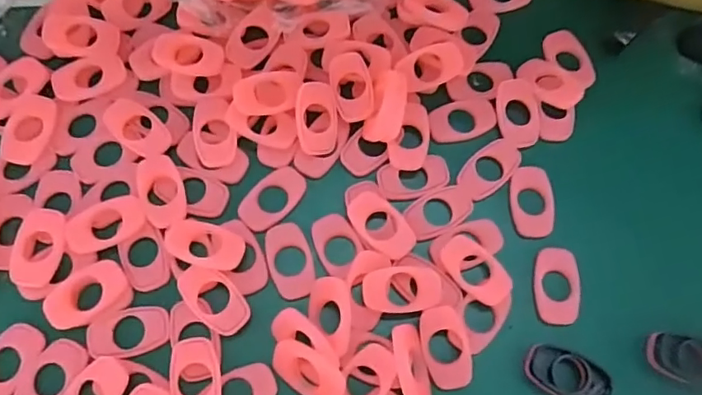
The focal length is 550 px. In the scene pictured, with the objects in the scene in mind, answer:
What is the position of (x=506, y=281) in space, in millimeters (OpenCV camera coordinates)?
(65, 35, 227)

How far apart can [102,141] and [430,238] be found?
0.503 ft

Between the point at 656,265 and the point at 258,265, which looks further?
the point at 656,265

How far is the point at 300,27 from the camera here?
264mm

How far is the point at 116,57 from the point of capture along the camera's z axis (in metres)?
0.255

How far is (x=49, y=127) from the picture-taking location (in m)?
0.245

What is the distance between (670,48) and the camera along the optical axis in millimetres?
276

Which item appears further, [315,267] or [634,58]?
[634,58]

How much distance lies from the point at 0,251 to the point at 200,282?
8.6 centimetres

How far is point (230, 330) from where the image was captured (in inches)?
8.66

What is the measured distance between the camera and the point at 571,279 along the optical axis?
235mm

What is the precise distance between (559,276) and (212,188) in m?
0.156

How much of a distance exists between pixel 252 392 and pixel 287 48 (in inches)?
6.08

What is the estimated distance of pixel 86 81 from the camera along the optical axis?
253 millimetres

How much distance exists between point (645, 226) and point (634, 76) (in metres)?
0.076

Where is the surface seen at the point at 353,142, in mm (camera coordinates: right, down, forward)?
(1, -25, 250)

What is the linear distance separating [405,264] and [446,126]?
0.230 ft

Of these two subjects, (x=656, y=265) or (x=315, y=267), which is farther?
(x=656, y=265)

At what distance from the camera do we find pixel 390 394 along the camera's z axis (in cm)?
21.7

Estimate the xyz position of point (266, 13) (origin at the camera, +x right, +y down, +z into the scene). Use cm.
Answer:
(-4.0, -8.8, 26.1)

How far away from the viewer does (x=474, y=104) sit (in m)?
0.261
